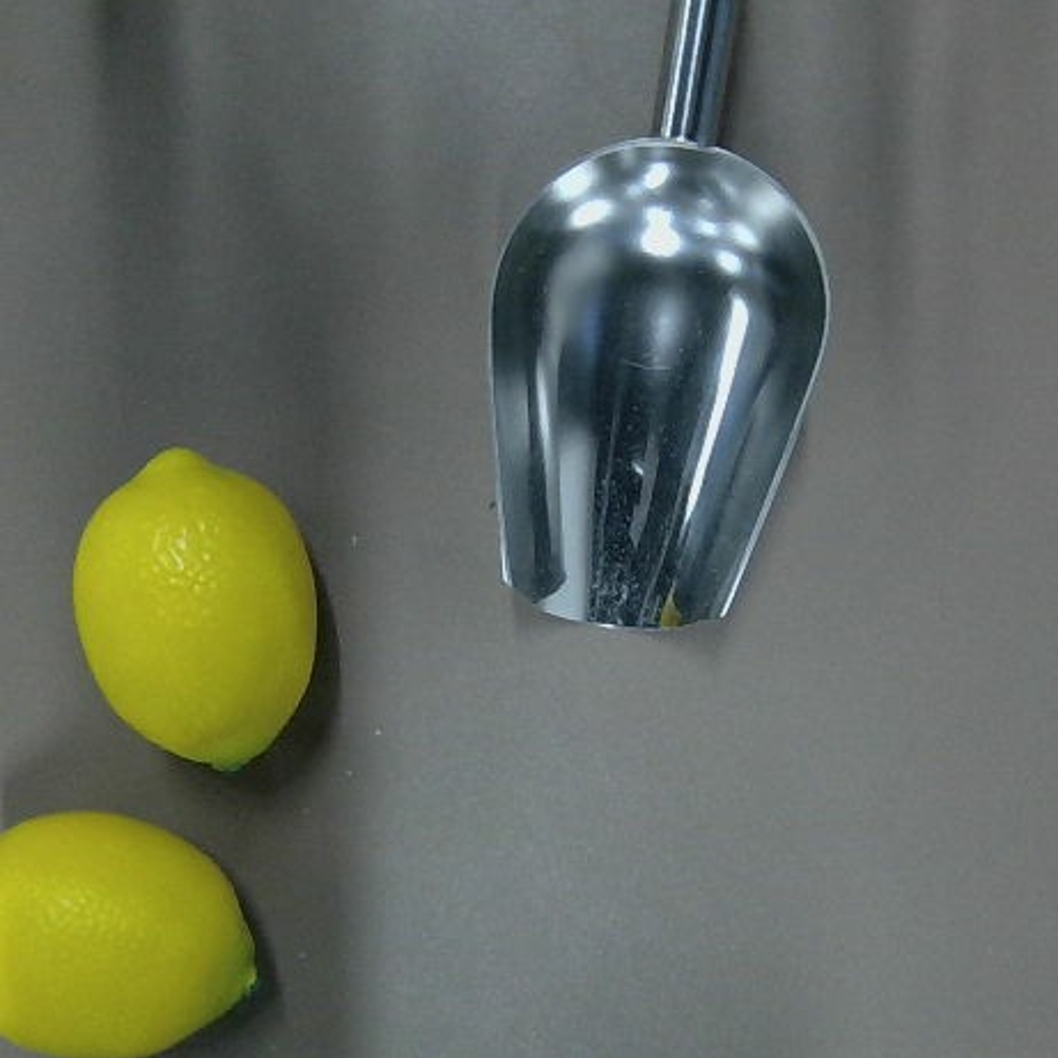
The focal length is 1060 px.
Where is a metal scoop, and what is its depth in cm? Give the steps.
Location: (657, 398)
Opposite edges: (658, 102), (658, 627)
Size in the image = 627 − 102 = 525 px
True size ≈ 15.6 cm
Distance = focal length × true size / size in the image = 1060 × 15.6 / 525 = 31.5 cm
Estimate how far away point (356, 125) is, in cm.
33.5
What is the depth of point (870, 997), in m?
0.36
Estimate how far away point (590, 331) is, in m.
0.31
